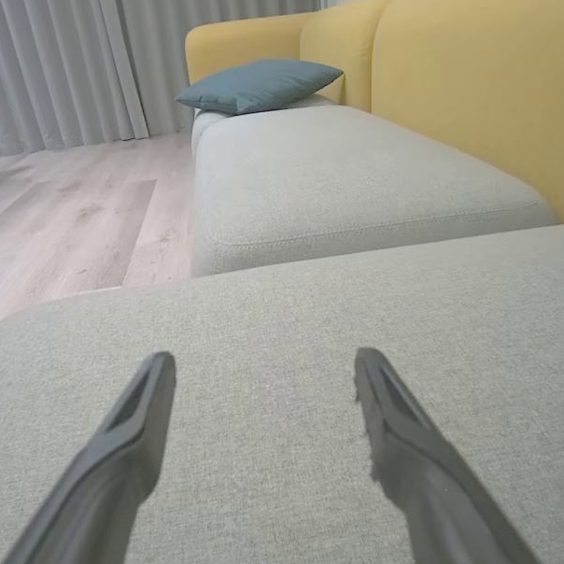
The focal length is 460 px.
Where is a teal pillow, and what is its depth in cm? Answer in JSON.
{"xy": [251, 88], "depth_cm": 158.1}
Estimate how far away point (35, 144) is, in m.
3.458
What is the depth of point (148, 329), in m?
0.399
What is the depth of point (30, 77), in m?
3.225
